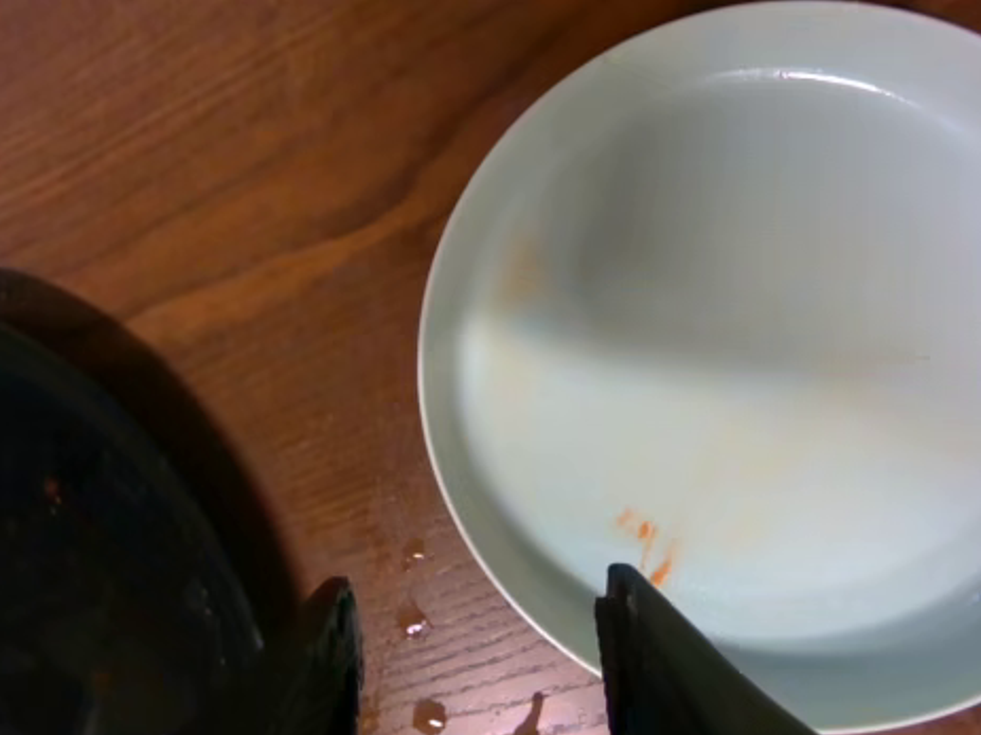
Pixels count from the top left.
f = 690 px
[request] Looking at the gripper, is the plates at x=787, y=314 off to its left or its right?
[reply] Right.
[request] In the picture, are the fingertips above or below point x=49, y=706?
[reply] Above.
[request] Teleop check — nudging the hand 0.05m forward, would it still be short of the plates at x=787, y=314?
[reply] Yes.
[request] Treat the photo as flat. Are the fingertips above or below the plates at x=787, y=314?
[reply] Below.
